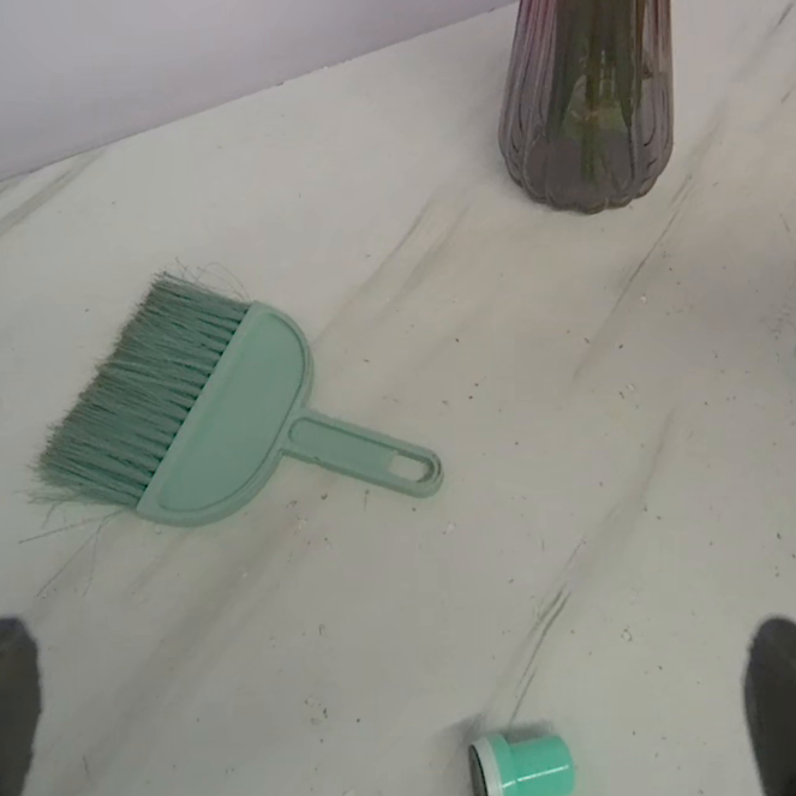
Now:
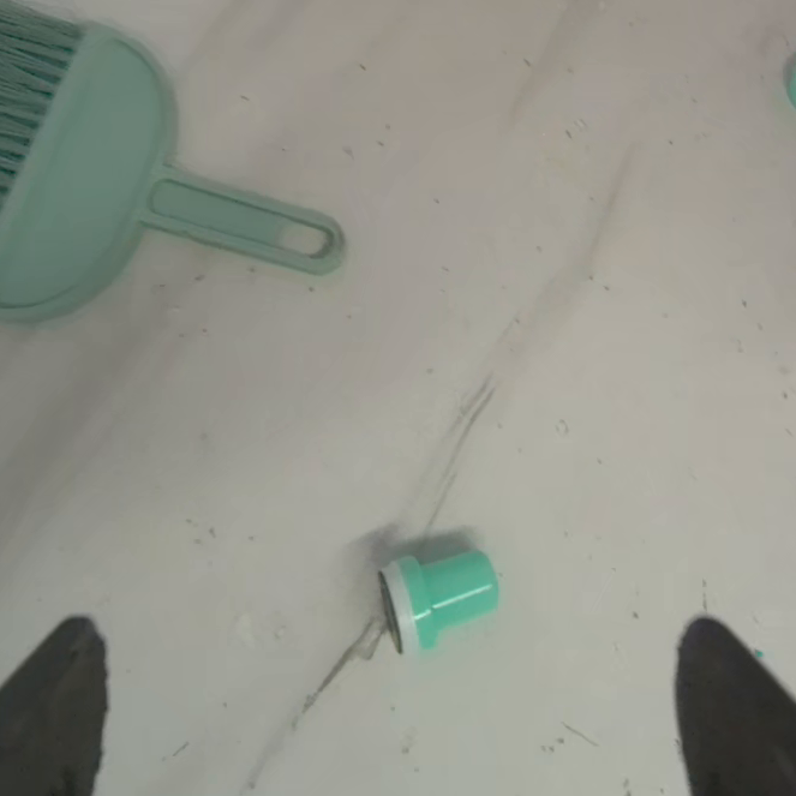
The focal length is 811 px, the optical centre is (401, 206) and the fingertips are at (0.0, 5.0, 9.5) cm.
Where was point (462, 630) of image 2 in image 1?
out of view
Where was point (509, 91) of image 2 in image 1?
[572, 361]
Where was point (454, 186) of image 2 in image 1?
[530, 432]
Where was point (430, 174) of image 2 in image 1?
[510, 422]
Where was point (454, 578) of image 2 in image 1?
[537, 757]
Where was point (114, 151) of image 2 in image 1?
[265, 395]
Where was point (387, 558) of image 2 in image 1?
[477, 737]
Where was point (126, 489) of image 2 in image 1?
[255, 670]
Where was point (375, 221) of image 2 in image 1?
[466, 456]
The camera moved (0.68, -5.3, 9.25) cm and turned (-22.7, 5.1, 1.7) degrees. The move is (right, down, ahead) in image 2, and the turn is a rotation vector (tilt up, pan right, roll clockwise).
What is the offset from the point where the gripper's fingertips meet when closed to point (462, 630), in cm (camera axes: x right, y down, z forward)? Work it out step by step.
Same point in image 1: out of view, so can't triangulate
Depth by eye ≈ 26.5 cm
Right of the camera ≈ 2.0 cm
Down from the camera ≈ 13.0 cm
Offset = (right, down, depth) − fingertips = (2.0, 13.0, 26.5) − (0.0, 5.0, 9.5) = (2.0, 8.0, 17.0) cm
Would the fingertips close on that exact spot? no
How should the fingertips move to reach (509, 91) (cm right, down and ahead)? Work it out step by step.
Same point in image 1: (572, 361)
Lens distortion: small, but non-square pixels can throw off triangulation
Depth by eye ≈ 33.2 cm
Right of the camera ≈ 4.4 cm
Down from the camera ≈ -4.4 cm
Offset = (right, down, depth) − fingertips = (4.4, -4.4, 33.2) − (0.0, 5.0, 9.5) = (4.4, -9.4, 23.7) cm
Would the fingertips close on that exact spot? no
